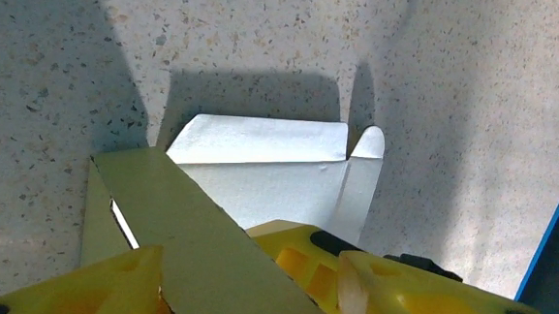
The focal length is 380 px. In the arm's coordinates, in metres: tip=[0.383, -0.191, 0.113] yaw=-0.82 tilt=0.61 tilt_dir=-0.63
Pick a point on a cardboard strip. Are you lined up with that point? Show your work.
Cardboard strip: pixel (231, 278)
Spot straight below the gripper: (254, 269)
Gap right in the image ≈ -0.007 m
Gap up in the image ≈ 0.000 m
Image right, in the arm's axes = (cos(yaw), sin(yaw)) = (cos(-0.82), sin(-0.82)) = (0.682, -0.731)
Image up, in the arm's axes = (-sin(yaw), cos(yaw)) = (0.731, 0.682)
Move = gap right × image right + gap up × image up = -0.007 × (0.682, -0.731) + 0.000 × (0.731, 0.682) = (-0.005, 0.005) m
New position = tip + move = (0.383, -0.191) + (-0.005, 0.005) = (0.378, -0.186) m
Length of the move = √((-0.005)² + 0.005²) = 0.007 m
Lined up (within 0.02 m)? 0.007 < 0.02, so yes
